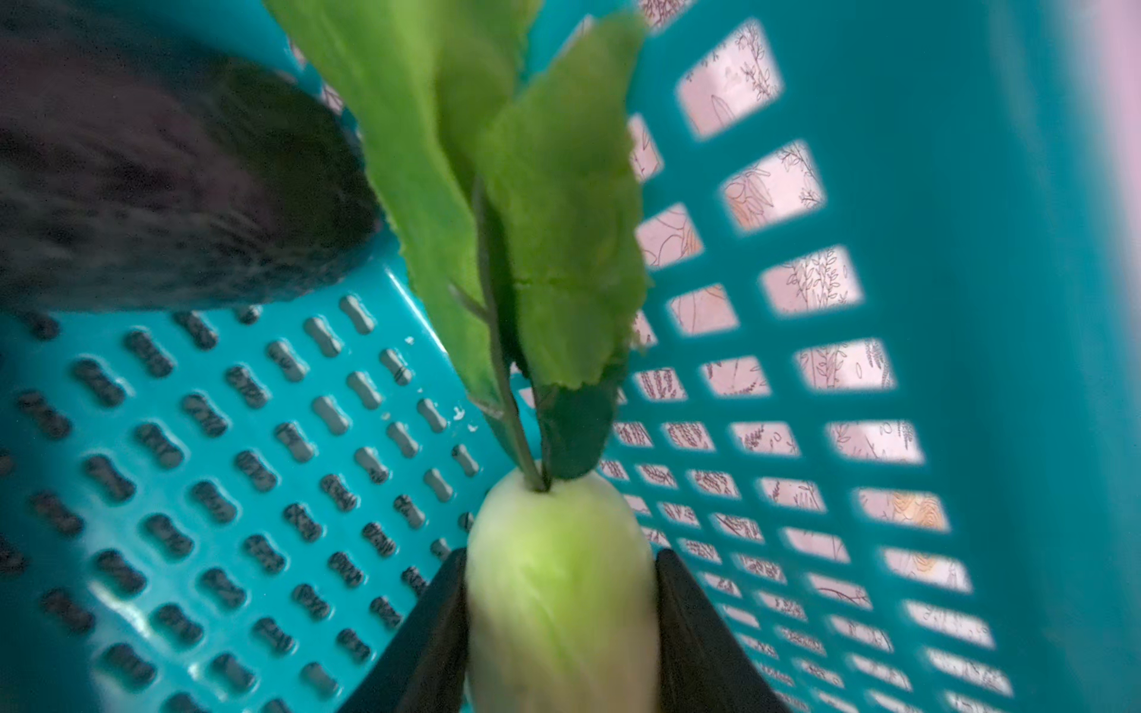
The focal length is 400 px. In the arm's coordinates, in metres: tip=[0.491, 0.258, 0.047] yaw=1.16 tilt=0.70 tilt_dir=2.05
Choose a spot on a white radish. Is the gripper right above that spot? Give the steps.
White radish: at (556, 592)
Spot straight below the gripper: (559, 575)
Error right in the picture ~ -0.013 m
Error up in the picture ~ 0.009 m (as if seen from straight overhead; perspective puts the point's pixel below the landing spot)
Picture right, in the arm's axes = (cos(yaw), sin(yaw)) = (cos(1.16), sin(1.16)) = (0.399, 0.917)
Picture up, in the arm's axes = (-sin(yaw), cos(yaw)) = (-0.917, 0.399)
Move = error right * picture right + error up * picture up = -0.013 * (0.399, 0.917) + 0.009 * (-0.917, 0.399) = (-0.013, -0.008) m
Target = tip + move = (0.491, 0.258) + (-0.013, -0.008) = (0.478, 0.250) m
Distance to move = sqrt((-0.013)**2 + (-0.008)**2) = 0.015 m
Lined up (within 0.02 m)? 0.015 < 0.02, so yes
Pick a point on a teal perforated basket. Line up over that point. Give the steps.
Teal perforated basket: at (1020, 248)
Spot straight below the gripper: (559, 575)
Error right in the picture ~ 0.002 m
Error up in the picture ~ 0.054 m
Picture right, in the arm's axes = (cos(yaw), sin(yaw)) = (cos(1.16), sin(1.16)) = (0.399, 0.917)
Picture up, in the arm's axes = (-sin(yaw), cos(yaw)) = (-0.917, 0.399)
Move = error right * picture right + error up * picture up = 0.002 * (0.399, 0.917) + 0.054 * (-0.917, 0.399) = (-0.049, 0.023) m
Target = tip + move = (0.491, 0.258) + (-0.049, 0.023) = (0.442, 0.281) m
Distance to move = sqrt((-0.049)**2 + 0.023**2) = 0.054 m
Lined up already (within 0.02 m)? 0.054 >= 0.02, so no
